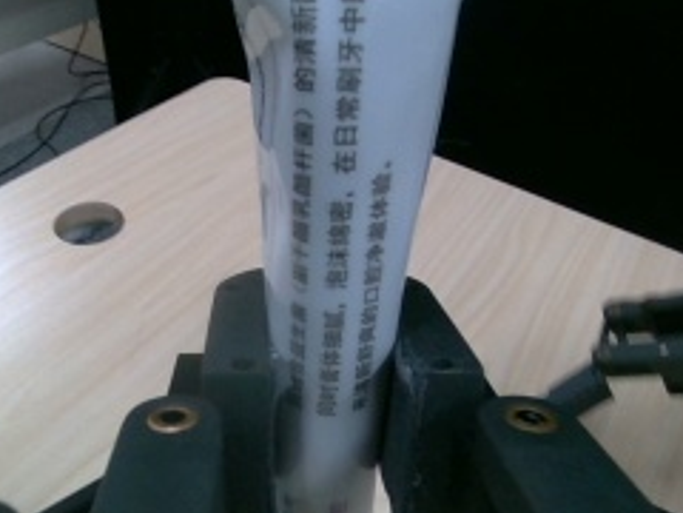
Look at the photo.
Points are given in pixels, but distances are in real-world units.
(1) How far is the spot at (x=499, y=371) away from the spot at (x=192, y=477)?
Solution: About 33.6 centimetres.
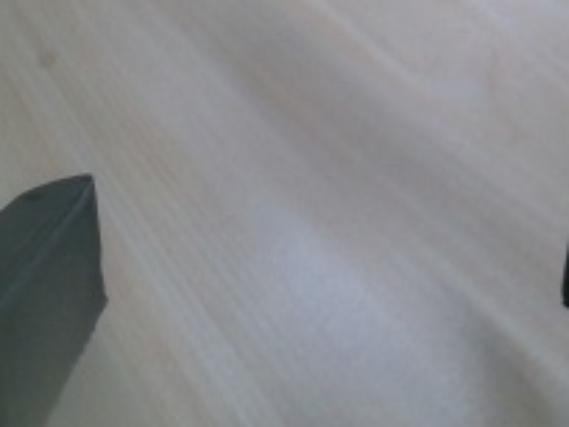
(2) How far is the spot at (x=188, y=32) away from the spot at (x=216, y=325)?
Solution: About 9.5 centimetres.
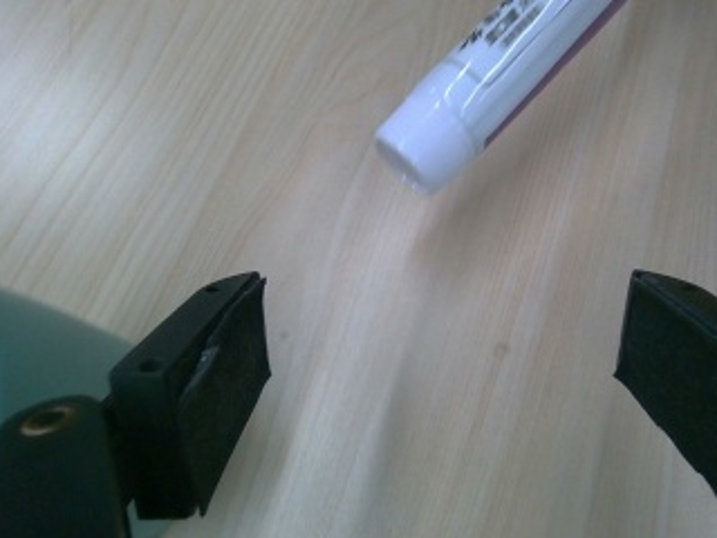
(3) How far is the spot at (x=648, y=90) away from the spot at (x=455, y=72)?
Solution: About 11.7 centimetres.
